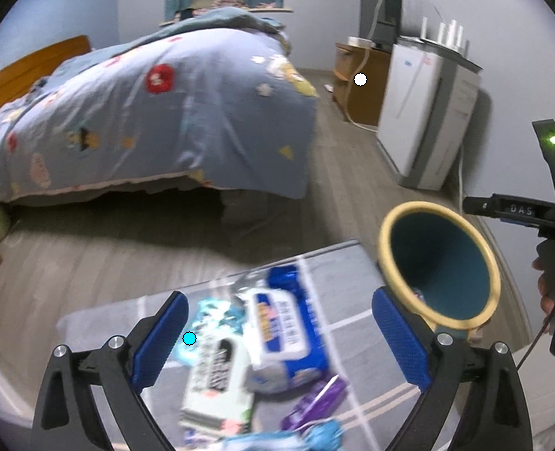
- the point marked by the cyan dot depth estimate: 0.253 meters
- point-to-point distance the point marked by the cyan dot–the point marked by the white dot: 1.409 meters
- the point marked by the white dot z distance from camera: 1.081 meters
